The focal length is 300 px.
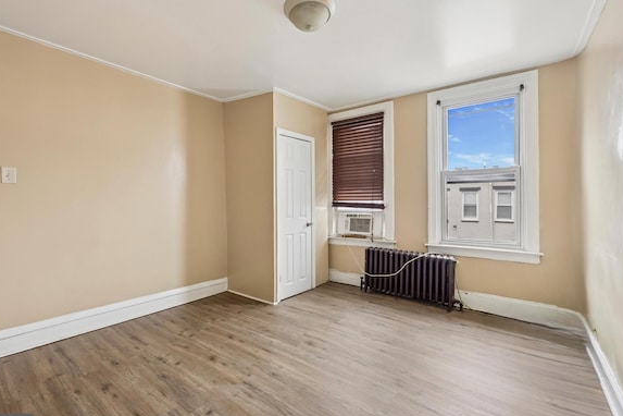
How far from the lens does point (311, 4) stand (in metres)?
2.02

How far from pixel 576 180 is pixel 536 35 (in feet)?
4.60

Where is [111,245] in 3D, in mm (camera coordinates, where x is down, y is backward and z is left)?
(391, -3056, 2090)

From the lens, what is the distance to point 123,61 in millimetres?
2957

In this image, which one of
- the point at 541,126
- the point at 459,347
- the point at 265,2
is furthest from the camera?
the point at 541,126

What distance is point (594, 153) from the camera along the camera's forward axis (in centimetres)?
238

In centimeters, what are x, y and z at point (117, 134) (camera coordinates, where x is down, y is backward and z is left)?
(-78, -310, 205)

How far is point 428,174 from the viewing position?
12.4 feet

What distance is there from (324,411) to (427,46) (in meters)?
2.99

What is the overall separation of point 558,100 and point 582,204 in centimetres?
106

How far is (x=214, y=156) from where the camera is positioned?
13.5 feet

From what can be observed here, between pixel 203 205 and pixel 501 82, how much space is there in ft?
12.7

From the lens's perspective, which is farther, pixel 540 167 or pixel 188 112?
pixel 188 112

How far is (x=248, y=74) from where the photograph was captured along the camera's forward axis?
3272 mm

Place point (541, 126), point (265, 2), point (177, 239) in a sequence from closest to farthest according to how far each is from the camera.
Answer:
1. point (265, 2)
2. point (541, 126)
3. point (177, 239)

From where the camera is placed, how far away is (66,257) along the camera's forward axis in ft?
9.01

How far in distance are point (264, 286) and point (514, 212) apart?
3.03 metres

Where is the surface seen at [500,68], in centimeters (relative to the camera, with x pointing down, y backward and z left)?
(-148, -319, -200)

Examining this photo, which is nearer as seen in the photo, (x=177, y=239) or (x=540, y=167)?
(x=540, y=167)

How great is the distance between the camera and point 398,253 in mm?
3901

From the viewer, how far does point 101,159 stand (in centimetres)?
297

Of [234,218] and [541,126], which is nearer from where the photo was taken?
[541,126]

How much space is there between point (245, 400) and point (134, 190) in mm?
2477
